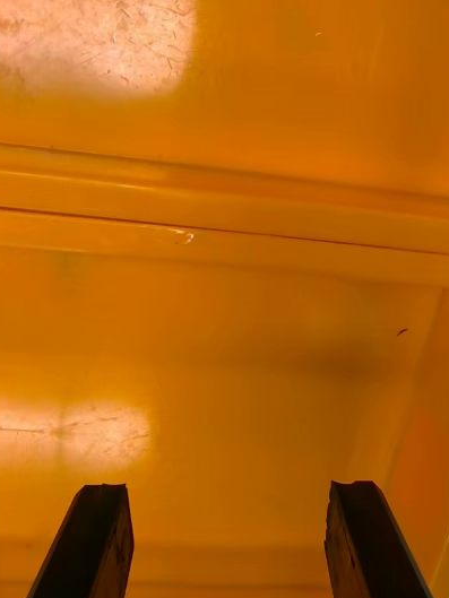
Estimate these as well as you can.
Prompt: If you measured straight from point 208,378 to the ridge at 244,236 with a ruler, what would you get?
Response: 12.3 cm

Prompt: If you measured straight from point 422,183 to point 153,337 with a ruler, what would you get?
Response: 17.7 cm

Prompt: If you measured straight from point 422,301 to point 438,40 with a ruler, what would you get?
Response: 14.2 cm

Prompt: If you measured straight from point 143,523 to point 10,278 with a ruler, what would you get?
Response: 19.4 cm

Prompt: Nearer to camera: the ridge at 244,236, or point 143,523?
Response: the ridge at 244,236

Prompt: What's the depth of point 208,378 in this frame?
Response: 27.9 cm

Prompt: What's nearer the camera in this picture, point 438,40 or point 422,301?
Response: point 438,40

